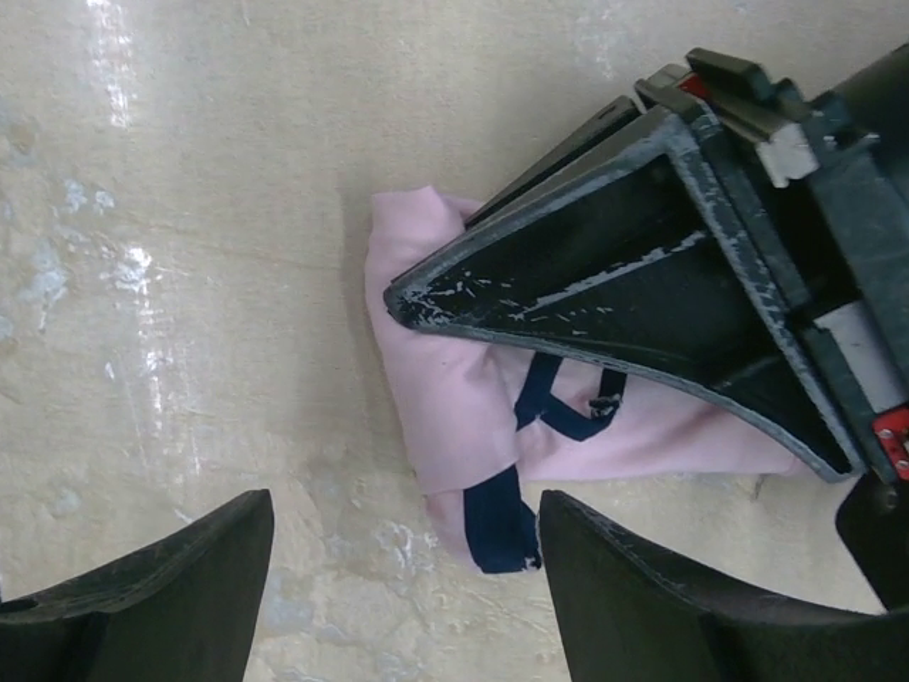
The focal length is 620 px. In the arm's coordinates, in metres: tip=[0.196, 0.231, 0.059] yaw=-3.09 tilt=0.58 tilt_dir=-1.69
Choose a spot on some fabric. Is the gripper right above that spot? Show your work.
Fabric: pixel (517, 415)
Spot straight below the gripper: (387, 434)
Offset right in the image ≈ 0.040 m
Offset up in the image ≈ 0.007 m
Image right, in the arm's axes = (cos(yaw), sin(yaw)) = (cos(-3.09), sin(-3.09)) = (-0.999, -0.052)
Image up, in the arm's axes = (-sin(yaw), cos(yaw)) = (0.052, -0.999)
Move = offset right × image right + offset up × image up = 0.040 × (-0.999, -0.052) + 0.007 × (0.052, -0.999) = (-0.040, -0.009) m
Target = tip + move = (0.196, 0.231) + (-0.040, -0.009) = (0.156, 0.222) m
Length of the move = √((-0.040)² + (-0.009)²) = 0.041 m
Lined up (within 0.02 m)? 0.041 ≥ 0.02, so no
